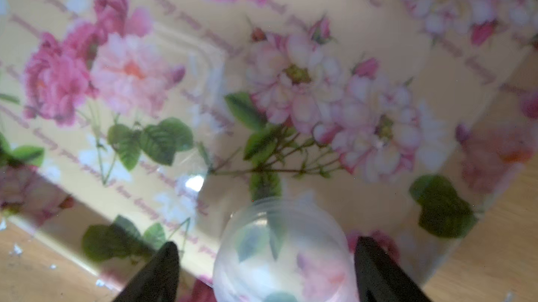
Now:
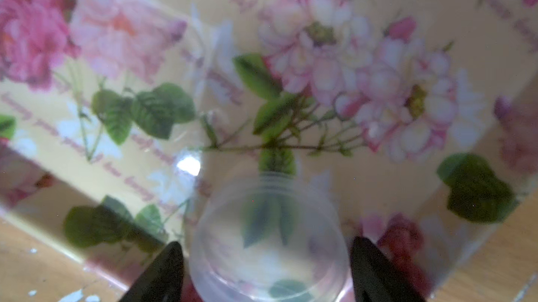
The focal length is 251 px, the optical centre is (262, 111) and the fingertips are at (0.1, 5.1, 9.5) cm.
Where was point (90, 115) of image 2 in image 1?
[106, 145]
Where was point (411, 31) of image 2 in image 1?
[376, 70]
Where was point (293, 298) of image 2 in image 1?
out of view
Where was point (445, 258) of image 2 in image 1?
[417, 272]
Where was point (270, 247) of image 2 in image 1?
[262, 262]
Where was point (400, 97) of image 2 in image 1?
[370, 125]
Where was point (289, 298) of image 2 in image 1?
out of view
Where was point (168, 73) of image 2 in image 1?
[171, 109]
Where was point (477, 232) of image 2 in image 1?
[444, 247]
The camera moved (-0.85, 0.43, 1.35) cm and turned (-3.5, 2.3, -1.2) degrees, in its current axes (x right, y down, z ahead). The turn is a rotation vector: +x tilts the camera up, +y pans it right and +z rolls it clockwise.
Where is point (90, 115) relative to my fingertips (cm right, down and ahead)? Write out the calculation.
Match in image 1: (106, 145)
Lens distortion: small, but non-square pixels can throw off triangulation
Depth by eye: about 8.9 cm
Right of the camera = (x - centre x) * depth / focal length = (90 - 262) * 8.9 / 251 = -6.1 cm
Down from the camera = (y - centre y) * depth / focal length = (115 - 111) * 8.9 / 251 = 0.1 cm
Offset = (right, down, depth) - fingertips = (-6.1, 0.1, 8.9) - (0.1, 5.1, 9.5) = (-6.2, -5.0, -0.6) cm
Between the fingers? no
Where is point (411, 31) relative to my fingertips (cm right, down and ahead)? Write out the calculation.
Match in image 1: (376, 70)
Lens distortion: small
Without the rotation = (376, 70) rotated by (3.5, -2.3, 1.2) degrees = (366, 57)
Shift in x = 366 - 411 = -45 px
Pixels from centre = 366 - 262 = 104 px
Depth = (focal length * move right - pixels from centre * move ahead) / shift = (251 * (-0.85) - 104 * 1.35) / (-45) = (-213.35 - 140.4) / (-45) = -353.75 / (-45) = 7.9 cm
Right of the camera: about 4.7 cm
Down from the camera: about -2.3 cm
Offset = (right, down, depth) - fingertips = (4.7, -2.3, 7.9) - (0.1, 5.1, 9.5) = (4.6, -7.4, -1.6) cm
Between the fingers? no
